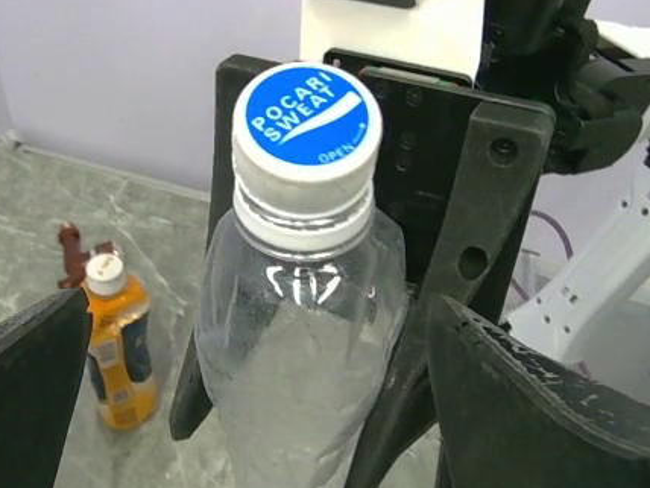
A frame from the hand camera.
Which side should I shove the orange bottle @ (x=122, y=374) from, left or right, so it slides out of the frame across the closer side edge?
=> right
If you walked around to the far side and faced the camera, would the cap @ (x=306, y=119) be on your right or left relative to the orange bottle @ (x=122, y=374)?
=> left
